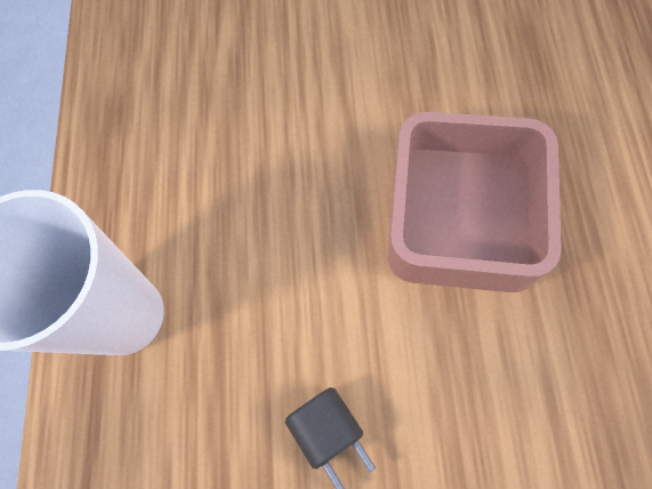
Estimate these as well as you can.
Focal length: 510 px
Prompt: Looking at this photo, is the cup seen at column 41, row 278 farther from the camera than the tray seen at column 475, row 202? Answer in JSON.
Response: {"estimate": false}

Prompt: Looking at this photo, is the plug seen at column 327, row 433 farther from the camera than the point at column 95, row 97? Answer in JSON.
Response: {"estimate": false}

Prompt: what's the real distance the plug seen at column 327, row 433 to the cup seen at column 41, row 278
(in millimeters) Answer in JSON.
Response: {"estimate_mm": 171}

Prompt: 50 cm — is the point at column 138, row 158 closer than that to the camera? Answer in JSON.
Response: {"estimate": true}

